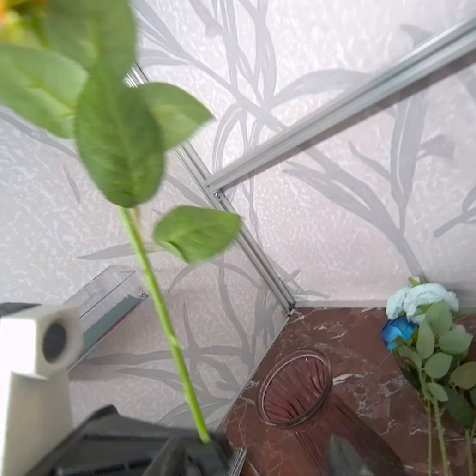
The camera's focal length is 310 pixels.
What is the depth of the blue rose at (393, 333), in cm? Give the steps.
Actual span ~ 5.6 cm
Opposite edges: (383, 340), (412, 322)
Apparent span = sqrt((412 - 383)**2 + (340 - 322)**2) = 34 px
Distance = focal length * actual span / apparent span = 310 * 5.6 / 34 = 51.1 cm
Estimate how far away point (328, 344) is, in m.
0.691
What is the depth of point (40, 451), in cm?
16.4
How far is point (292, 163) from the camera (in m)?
0.624
